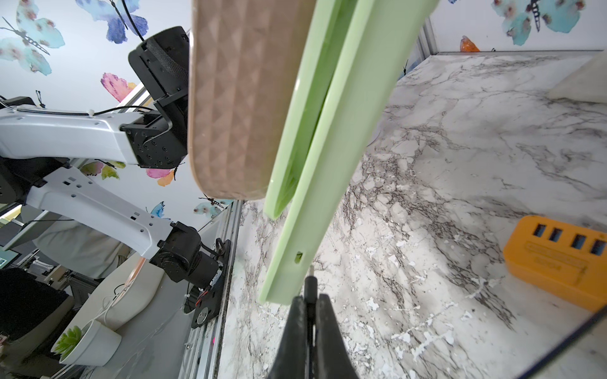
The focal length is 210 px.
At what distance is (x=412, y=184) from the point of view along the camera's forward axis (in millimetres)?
343

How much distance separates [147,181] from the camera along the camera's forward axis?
2.238ft

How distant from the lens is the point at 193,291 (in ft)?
1.627

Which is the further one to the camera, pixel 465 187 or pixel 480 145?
pixel 480 145

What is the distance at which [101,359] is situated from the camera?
1.837ft

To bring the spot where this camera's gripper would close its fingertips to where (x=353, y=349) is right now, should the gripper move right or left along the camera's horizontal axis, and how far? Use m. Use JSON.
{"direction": "right", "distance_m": 0.056}

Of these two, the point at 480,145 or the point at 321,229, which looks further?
the point at 480,145

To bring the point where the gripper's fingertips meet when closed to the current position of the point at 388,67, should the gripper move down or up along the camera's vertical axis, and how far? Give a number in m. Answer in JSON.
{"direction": "up", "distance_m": 0.080}

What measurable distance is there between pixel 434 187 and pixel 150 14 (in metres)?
0.712

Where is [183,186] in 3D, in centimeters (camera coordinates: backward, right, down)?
(-71.4, -40.9, -0.7)

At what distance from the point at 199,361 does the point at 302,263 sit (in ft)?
1.396

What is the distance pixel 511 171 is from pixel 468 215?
0.075m

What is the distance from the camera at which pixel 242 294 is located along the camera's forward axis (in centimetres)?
42.0

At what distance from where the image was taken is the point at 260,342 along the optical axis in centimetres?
32.6

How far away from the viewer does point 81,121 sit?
257mm

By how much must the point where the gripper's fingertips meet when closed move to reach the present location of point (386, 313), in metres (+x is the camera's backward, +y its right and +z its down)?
(-0.152, 0.094, 0.085)

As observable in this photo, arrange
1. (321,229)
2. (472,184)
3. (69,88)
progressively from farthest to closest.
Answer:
(69,88) > (472,184) > (321,229)

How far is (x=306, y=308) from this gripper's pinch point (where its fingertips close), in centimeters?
1.1

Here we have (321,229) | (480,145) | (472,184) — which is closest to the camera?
(321,229)

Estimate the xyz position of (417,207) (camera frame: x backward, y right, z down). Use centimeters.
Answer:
(-31.1, 16.5, 2.6)

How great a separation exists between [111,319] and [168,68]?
28.87 inches

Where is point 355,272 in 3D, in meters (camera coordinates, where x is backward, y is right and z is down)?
(-0.304, 0.072, 0.112)

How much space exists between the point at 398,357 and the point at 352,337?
0.054 metres

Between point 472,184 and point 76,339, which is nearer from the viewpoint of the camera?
point 472,184

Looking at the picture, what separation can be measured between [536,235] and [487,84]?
326 millimetres

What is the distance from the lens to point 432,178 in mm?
327

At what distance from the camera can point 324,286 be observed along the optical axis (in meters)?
0.319
